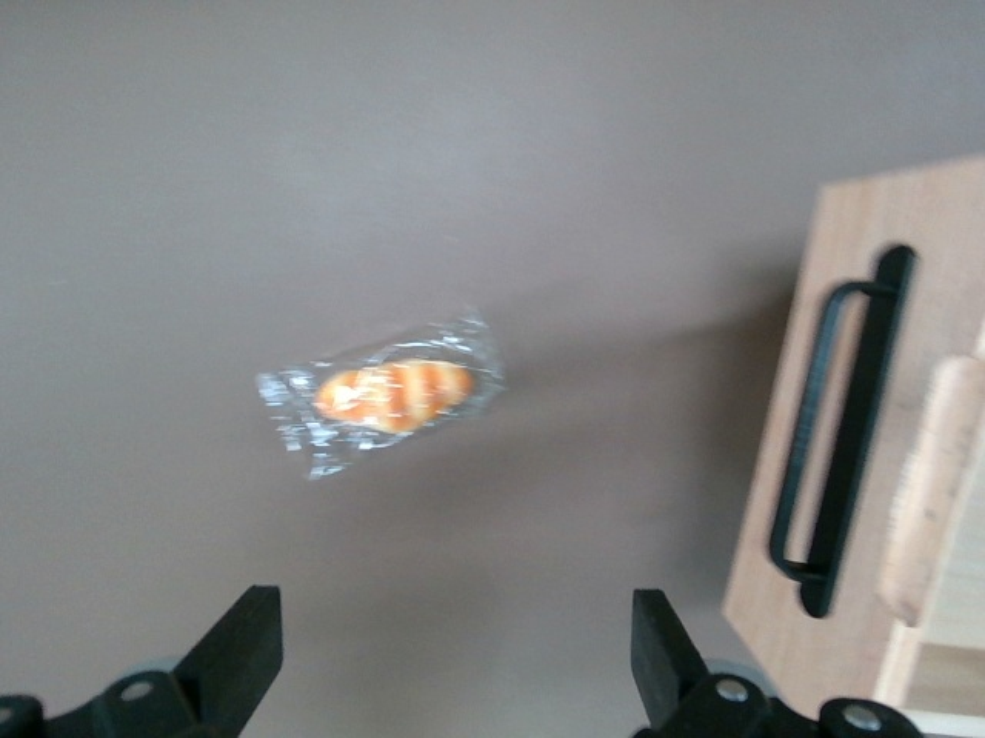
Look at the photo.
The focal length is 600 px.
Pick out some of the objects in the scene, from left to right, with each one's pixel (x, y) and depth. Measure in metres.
- plastic wrapped bread: [336, 411], 0.515 m
- wooden drawer cabinet: [859, 569], 0.302 m

